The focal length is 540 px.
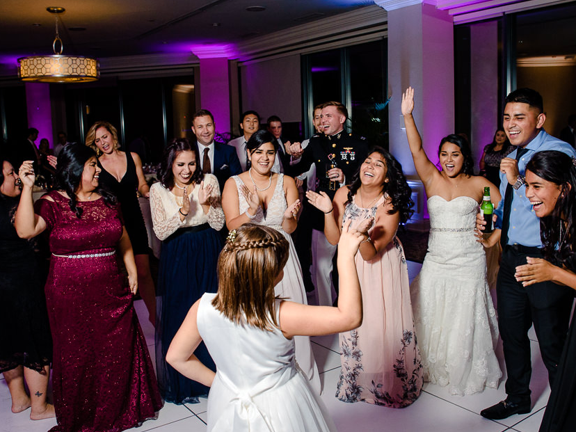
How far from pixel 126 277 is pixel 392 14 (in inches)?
262

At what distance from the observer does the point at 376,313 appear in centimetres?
307

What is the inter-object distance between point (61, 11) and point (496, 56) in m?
6.97

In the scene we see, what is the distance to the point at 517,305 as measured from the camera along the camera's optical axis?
2.70 meters

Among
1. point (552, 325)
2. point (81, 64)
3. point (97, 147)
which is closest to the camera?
point (552, 325)

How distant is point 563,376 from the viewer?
6.61ft

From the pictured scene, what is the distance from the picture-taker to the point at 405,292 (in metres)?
3.14

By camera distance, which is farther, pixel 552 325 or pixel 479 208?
pixel 479 208

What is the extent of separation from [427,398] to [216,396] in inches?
73.6

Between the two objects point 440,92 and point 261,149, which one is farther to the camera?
point 440,92

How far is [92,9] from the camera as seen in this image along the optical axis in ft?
27.5

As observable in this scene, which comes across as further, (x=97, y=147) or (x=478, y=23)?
(x=478, y=23)

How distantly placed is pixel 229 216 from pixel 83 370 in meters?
1.17

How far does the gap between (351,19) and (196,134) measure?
585 centimetres

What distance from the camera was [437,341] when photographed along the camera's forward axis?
3.26 m

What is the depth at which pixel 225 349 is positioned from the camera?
1621mm

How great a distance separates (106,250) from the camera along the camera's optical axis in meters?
2.86

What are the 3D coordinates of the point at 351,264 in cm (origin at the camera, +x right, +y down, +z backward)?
(19, 14, -161)

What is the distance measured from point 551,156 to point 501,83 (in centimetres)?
621

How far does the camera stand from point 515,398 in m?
2.87

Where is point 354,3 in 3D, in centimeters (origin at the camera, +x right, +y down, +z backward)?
(105, -338, -860)

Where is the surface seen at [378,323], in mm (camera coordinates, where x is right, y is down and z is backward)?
(512, 603, -3067)

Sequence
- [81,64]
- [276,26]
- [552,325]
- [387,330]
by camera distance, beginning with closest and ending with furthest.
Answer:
1. [552,325]
2. [387,330]
3. [81,64]
4. [276,26]
